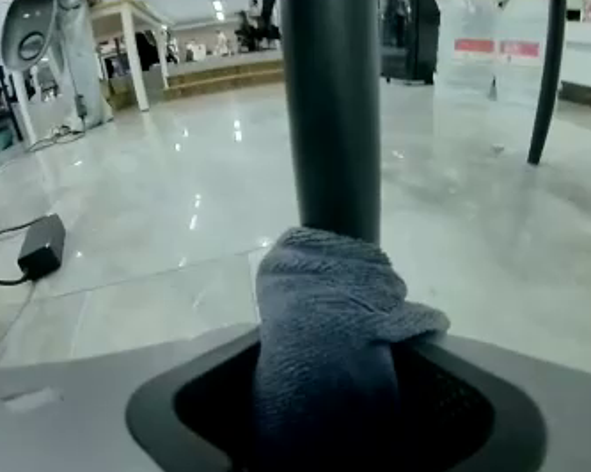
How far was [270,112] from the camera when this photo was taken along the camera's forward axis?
911 millimetres

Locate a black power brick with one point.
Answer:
(39, 243)

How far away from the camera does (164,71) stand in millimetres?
2104

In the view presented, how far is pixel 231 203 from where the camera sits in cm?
37.5

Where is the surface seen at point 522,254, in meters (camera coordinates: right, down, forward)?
(0.204, 0.024, 0.194)

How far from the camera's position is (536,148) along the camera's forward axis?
30.9 centimetres

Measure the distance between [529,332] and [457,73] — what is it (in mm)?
1197

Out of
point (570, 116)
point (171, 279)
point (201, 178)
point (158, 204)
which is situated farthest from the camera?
point (570, 116)

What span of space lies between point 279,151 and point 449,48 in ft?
3.240

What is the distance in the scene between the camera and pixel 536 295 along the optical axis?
0.158 meters

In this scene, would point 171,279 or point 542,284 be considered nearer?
point 542,284

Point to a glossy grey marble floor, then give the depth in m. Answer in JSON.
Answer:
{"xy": [527, 224], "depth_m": 0.224}

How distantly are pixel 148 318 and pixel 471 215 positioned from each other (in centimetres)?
33.3

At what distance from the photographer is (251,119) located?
84.4cm

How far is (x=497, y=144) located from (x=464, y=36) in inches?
31.63

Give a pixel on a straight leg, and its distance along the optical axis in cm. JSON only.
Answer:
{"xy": [545, 82], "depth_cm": 24.3}

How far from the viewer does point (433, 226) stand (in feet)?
0.838

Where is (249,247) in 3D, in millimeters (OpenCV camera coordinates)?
(-48, 12, 284)

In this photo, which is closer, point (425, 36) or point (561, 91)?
point (561, 91)

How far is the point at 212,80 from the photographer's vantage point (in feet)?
6.541
